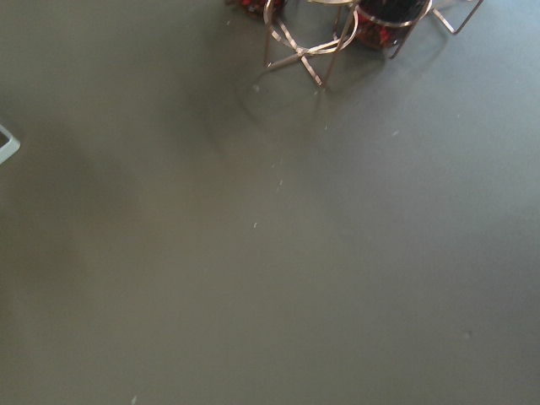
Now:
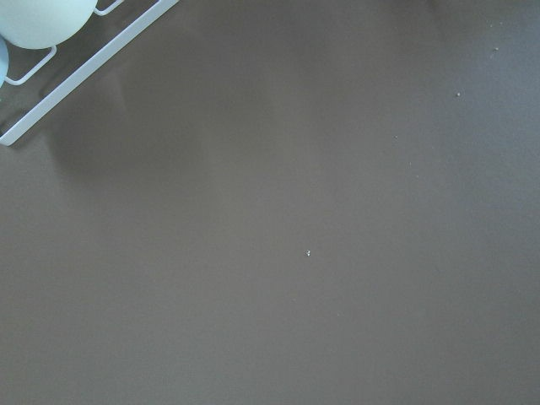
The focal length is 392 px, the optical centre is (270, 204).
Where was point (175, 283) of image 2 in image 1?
out of view
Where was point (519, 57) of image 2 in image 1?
[303, 189]
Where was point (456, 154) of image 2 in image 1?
[264, 282]
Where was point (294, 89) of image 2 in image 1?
[107, 247]
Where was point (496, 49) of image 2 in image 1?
[283, 185]
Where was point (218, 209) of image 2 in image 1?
[34, 383]
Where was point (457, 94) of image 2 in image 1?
[256, 229]
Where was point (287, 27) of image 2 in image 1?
[96, 192]
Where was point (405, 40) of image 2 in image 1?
[204, 188]
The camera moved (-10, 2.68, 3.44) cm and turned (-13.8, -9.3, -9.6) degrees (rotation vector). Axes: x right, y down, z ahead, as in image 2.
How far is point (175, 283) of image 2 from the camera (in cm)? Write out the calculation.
Same point in image 1: out of view, so can't triangulate
Estimated depth: about 30.7 cm
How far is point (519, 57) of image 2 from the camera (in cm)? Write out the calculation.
Same point in image 1: (303, 189)
Lens distortion: small
Corrected for the turn = (303, 189) rotated by (13.8, 9.3, 9.6) degrees = (382, 102)
Shift in x = 382 - 519 = -137 px
Pixels from centre = 382 - 270 = 112 px
Depth = (focal length * move right - pixels from centre * move ahead) / shift = (392 * (-10) - 112 * 3.44) / (-137) = (-3920 - 385.28) / (-137) = -4305.28 / (-137) = 31.4 cm
